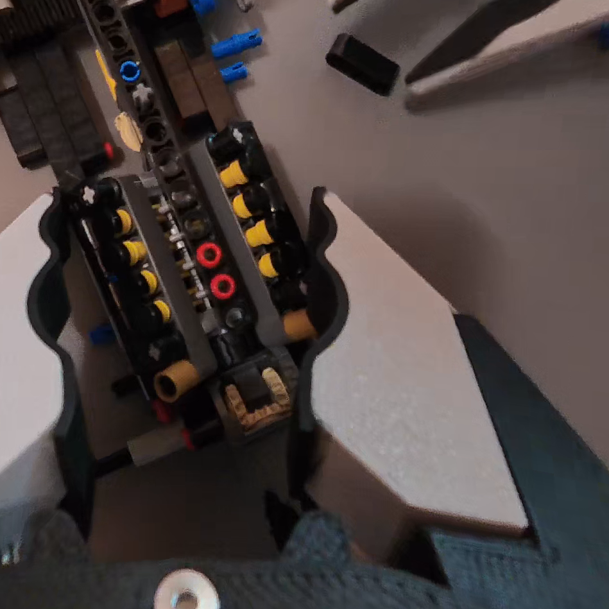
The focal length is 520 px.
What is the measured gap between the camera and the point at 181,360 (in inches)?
4.84

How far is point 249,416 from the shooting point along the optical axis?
12.9 centimetres

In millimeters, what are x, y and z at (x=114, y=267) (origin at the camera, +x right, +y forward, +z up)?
(-46, 118, 9)

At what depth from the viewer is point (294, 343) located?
137mm

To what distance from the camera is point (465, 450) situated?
0.251 ft

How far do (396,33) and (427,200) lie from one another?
0.188 feet

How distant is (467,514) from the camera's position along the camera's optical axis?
69 mm

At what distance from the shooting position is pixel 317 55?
16.6 centimetres

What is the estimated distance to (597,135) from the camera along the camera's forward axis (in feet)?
0.651

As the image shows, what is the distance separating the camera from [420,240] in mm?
176

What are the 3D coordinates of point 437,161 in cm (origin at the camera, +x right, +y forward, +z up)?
(4.1, 17.9, 4.8)

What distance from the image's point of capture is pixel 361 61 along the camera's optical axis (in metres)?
0.163

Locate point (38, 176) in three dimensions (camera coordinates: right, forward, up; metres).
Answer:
(-0.078, 0.136, 0.038)
